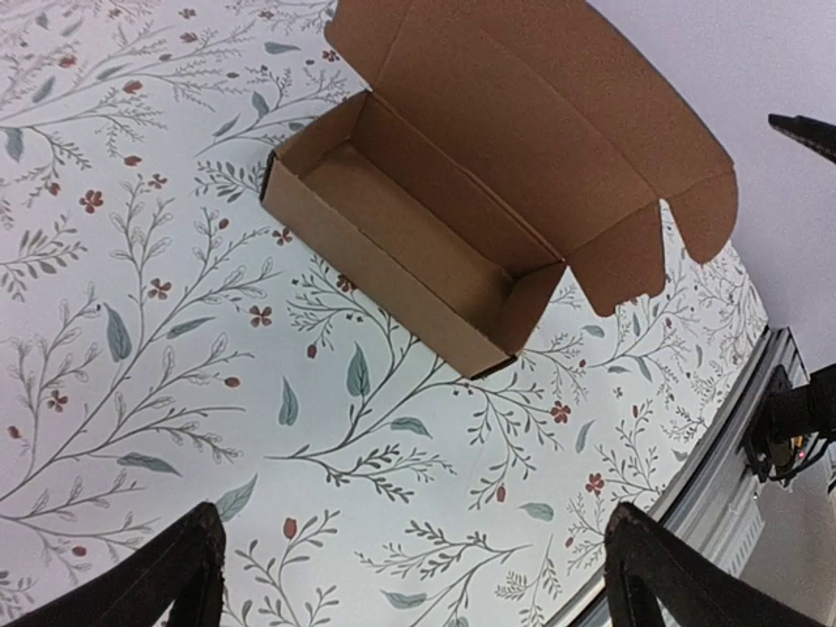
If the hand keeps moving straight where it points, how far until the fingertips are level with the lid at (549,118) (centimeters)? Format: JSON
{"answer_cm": 17.3}
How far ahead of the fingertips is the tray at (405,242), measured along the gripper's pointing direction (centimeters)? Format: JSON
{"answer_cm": 23.1}
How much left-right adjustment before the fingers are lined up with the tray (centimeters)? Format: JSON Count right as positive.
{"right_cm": -0.7}
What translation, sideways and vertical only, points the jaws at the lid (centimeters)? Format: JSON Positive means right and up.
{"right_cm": 7.0, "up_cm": 8.7}
